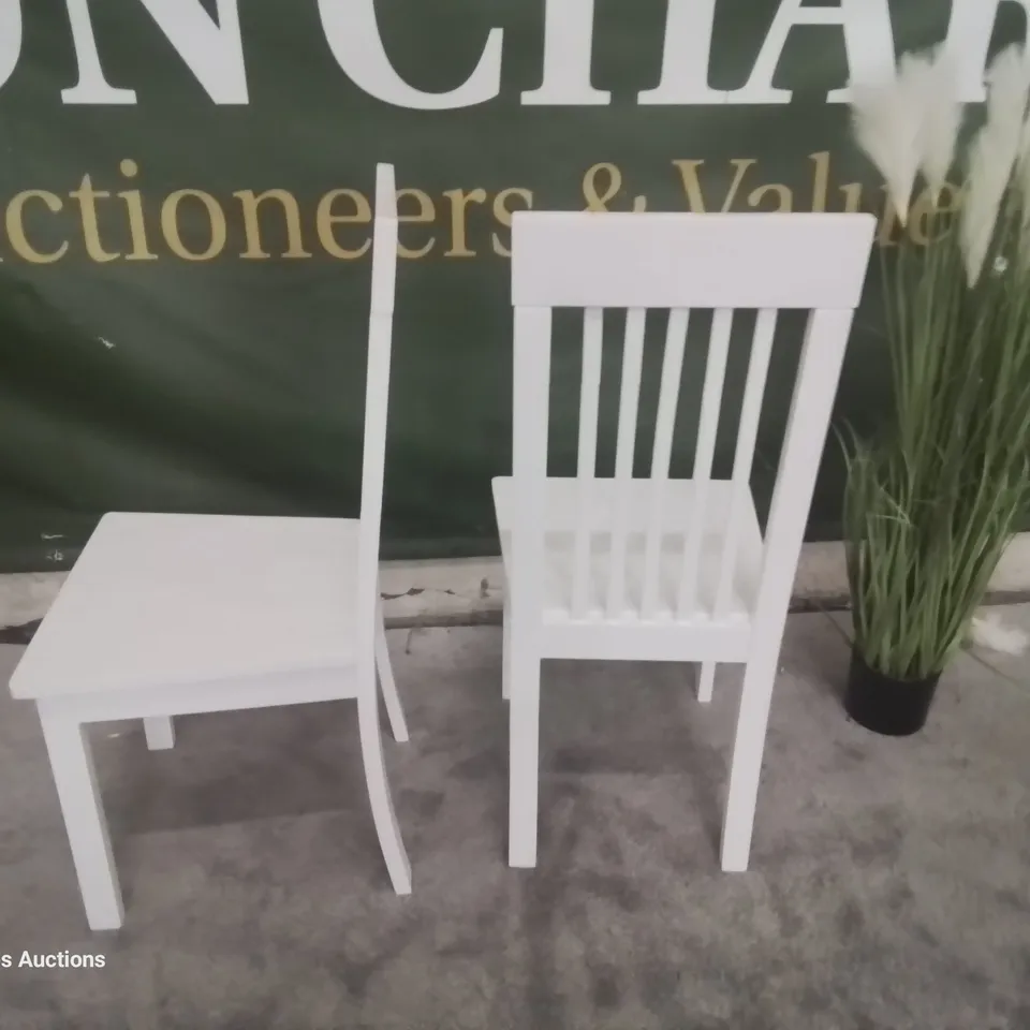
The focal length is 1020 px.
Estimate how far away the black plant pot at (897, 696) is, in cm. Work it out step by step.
Edge pixels: (846, 683), (930, 709)
True size ≈ 14.5 cm
Apparent size = √((930 - 846)² + (709 - 683)²) = 88 px
Depth = focal length · true size / apparent size = 1020 · 14.5 / 88 = 168.1 cm
